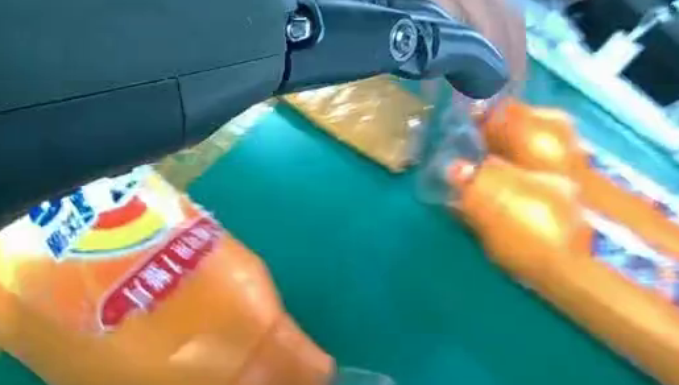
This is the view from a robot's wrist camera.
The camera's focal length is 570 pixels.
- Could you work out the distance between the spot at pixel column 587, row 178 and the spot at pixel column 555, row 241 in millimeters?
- Approximately 101 millimeters.
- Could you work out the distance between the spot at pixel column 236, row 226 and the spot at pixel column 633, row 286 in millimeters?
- Approximately 241 millimeters.
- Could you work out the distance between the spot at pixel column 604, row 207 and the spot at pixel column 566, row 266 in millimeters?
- Approximately 96 millimeters.
